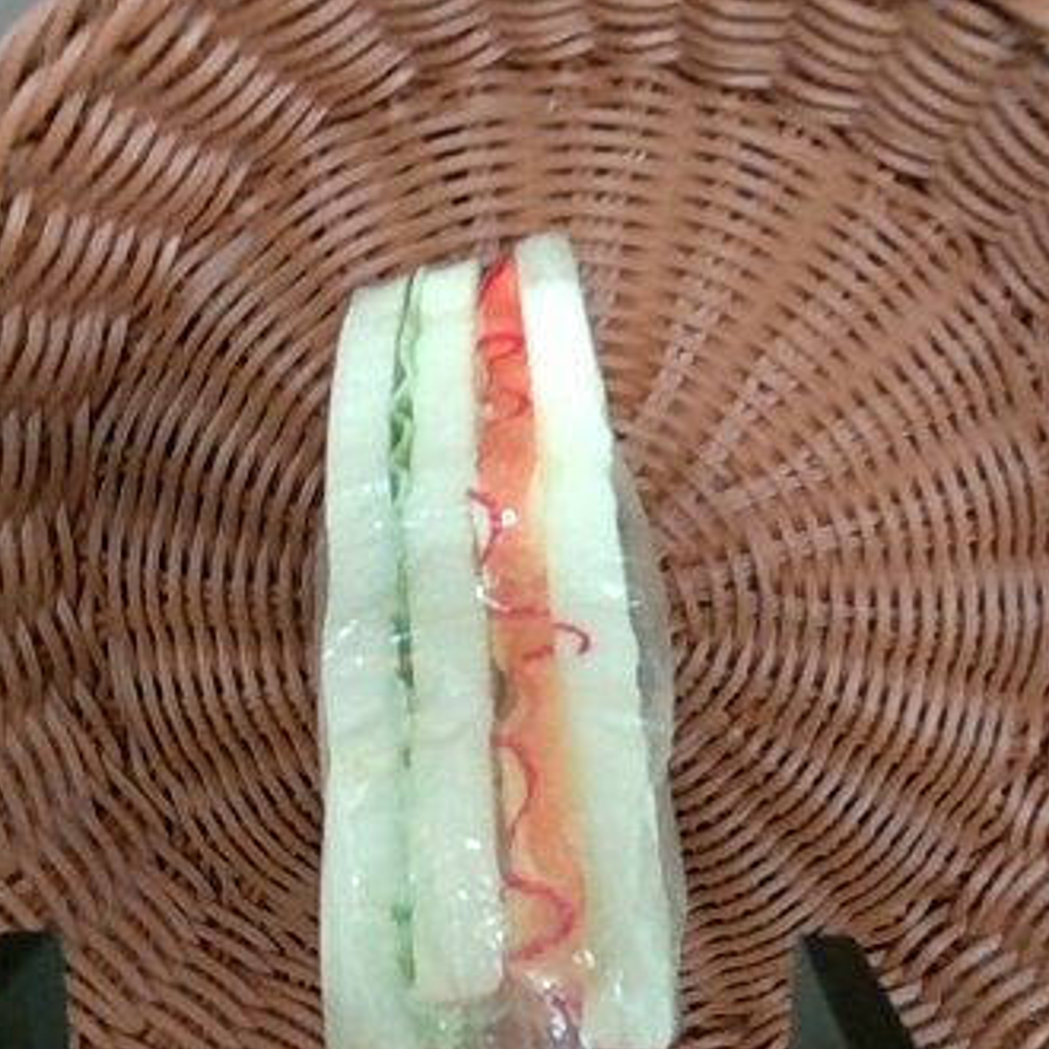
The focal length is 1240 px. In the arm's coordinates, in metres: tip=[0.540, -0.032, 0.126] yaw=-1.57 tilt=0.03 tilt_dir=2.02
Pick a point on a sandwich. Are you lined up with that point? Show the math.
Sandwich: at (481, 704)
Where the gripper would land: (440, 943)
Gap right in the picture: about 0.005 m
Gap up in the picture: about 0.025 m
Picture right, in the arm's axes = (cos(yaw), sin(yaw)) = (cos(-1.57), sin(-1.57)) = (0.001, -1.000)
Picture up, in the arm's axes = (-sin(yaw), cos(yaw)) = (1.000, 0.001)
Move = gap right * picture right + gap up * picture up = 0.005 * (0.001, -1.000) + 0.025 * (1.000, 0.001) = (0.025, -0.005) m
New position = tip + move = (0.540, -0.032) + (0.025, -0.005) = (0.565, -0.037) m
Length of the move = sqrt(0.025^2 + (-0.005)^2) = 0.025 m
Lined up (within 0.02 m)? 0.025 >= 0.02, so no
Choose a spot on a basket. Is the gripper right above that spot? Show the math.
Basket: at (1031, 414)
Where the gripper would land: (440, 943)
Gap right in the picture: about 0.116 m
Gap up in the picture: about 0.063 m
Picture right, in the arm's axes = (cos(yaw), sin(yaw)) = (cos(-1.57), sin(-1.57)) = (0.001, -1.000)
Picture up, in the arm's axes = (-sin(yaw), cos(yaw)) = (1.000, 0.001)
Move = gap right * picture right + gap up * picture up = 0.116 * (0.001, -1.000) + 0.063 * (1.000, 0.001) = (0.063, -0.116) m
New position = tip + move = (0.540, -0.032) + (0.063, -0.116) = (0.603, -0.148) m
Length of the move = sqrt(0.063^2 + (-0.116)^2) = 0.132 m
Lined up (within 0.02 m)? 0.132 >= 0.02, so no
